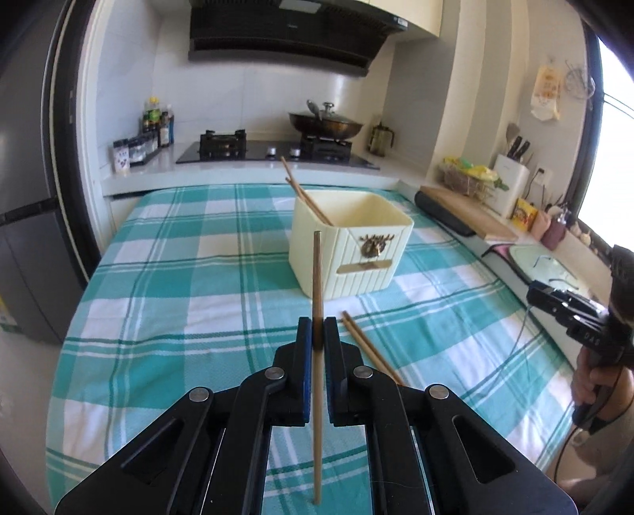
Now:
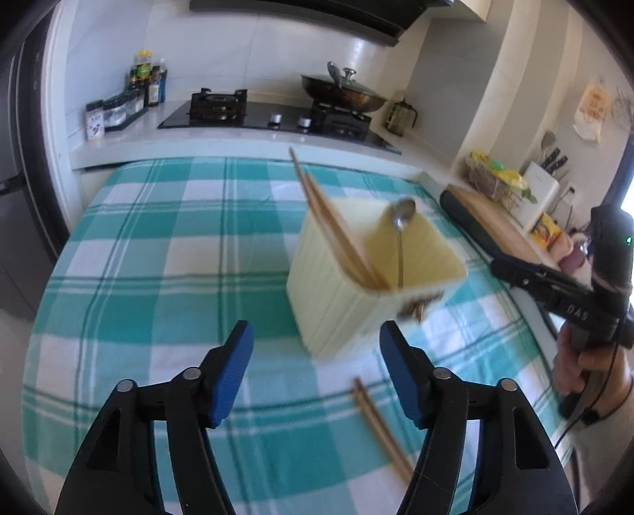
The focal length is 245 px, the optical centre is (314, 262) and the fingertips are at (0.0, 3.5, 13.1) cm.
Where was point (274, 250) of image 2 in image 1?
[278, 239]
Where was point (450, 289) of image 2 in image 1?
[400, 235]
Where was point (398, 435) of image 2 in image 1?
[383, 352]
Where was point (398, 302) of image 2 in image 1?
[357, 240]
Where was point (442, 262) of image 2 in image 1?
[392, 217]
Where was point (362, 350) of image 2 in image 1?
[347, 294]
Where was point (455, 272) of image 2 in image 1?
[401, 221]
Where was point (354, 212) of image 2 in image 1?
[328, 198]
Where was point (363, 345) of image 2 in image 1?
[346, 289]
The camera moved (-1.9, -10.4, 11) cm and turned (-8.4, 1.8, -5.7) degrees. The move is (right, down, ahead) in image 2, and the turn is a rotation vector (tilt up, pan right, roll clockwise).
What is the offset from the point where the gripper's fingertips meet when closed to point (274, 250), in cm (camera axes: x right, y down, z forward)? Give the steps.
Match in image 1: (278, 239)
Lens distortion: small
Without the rotation = (278, 239) rotated by (8.4, -1.8, 5.7) degrees = (273, 198)
Parallax in y = 198 - 250 = -52 px
Pixels from centre = 198 - 262 = -64 px
Depth = (focal length * move down - pixels from centre * move ahead) / parallax = (245 * (-10.4) - (-64) * 11) / (-52) = (-2548 - (-704)) / (-52) = -1844 / (-52) = 35.5 cm
Right of the camera = (x - centre x) * depth / focal length = (274 - 314) * 35.5 / 245 = -5.8 cm
Down from the camera = (y - centre y) * depth / focal length = (250 - 262) * 35.5 / 245 = -1.7 cm
From the fingertips = (right, down, depth) - fingertips = (-5.8, -1.7, 35.5) - (0.0, 3.5, 13.1) = (-5.8, -5.2, 22.4) cm
Is that point where the fingertips would close? no
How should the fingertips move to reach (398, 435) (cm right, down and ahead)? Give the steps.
Match in image 1: (383, 352)
Lens distortion: too large to triangulate
Estimated depth ~ 20.4 cm
Right of the camera ~ 9.0 cm
Down from the camera ~ 18.6 cm
From the fingertips = (right, down, depth) - fingertips = (9.0, 18.6, 20.4) - (0.0, 3.5, 13.1) = (9.0, 15.1, 7.3) cm
Is that point where the fingertips would close? no
